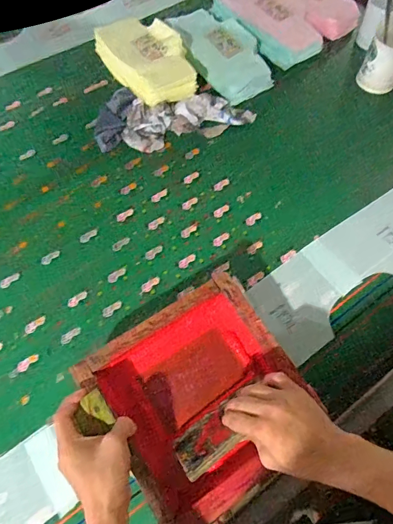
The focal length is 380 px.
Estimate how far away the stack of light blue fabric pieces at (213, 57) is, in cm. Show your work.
Endpoints: (198, 9), (252, 98)
Actual span ≈ 24.4 cm
Apparent span = √((252 - 198)² + (98 - 9)²) = 104 px
Distance from the camera = focal length · actual span / apparent span = 380 · 24.4 / 104 = 89.2 cm
